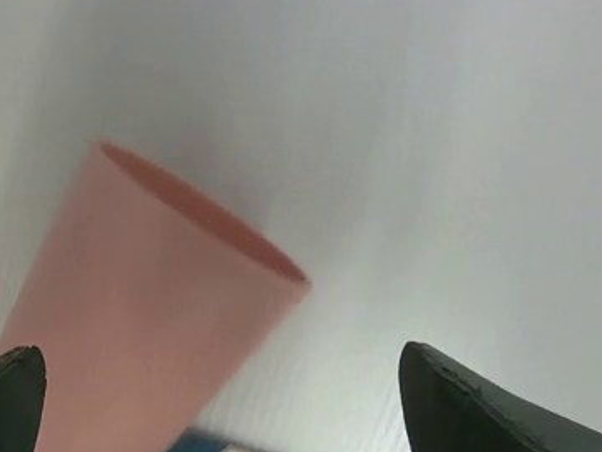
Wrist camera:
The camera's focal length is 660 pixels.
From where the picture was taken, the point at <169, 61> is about 25.6 cm away.
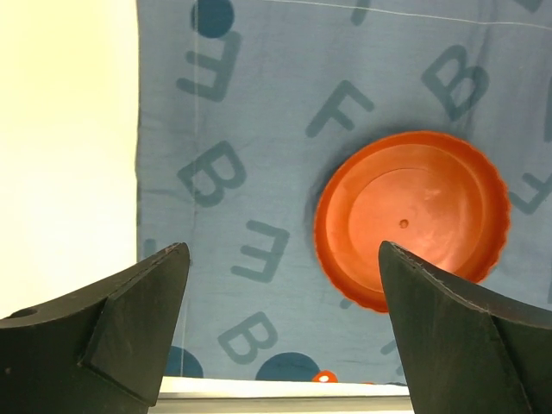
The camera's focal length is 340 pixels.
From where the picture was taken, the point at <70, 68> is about 27.3 cm away.
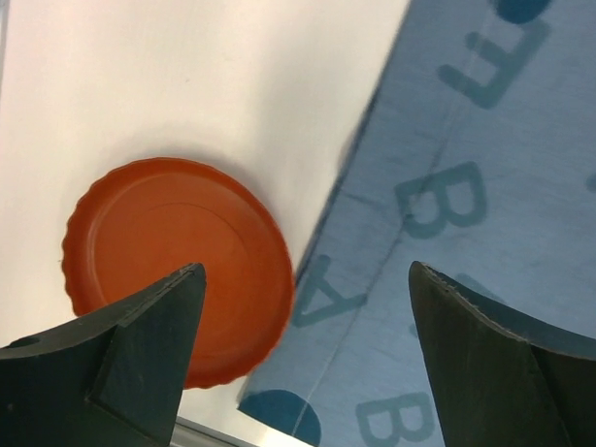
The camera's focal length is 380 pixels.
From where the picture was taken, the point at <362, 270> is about 26.5 cm away.
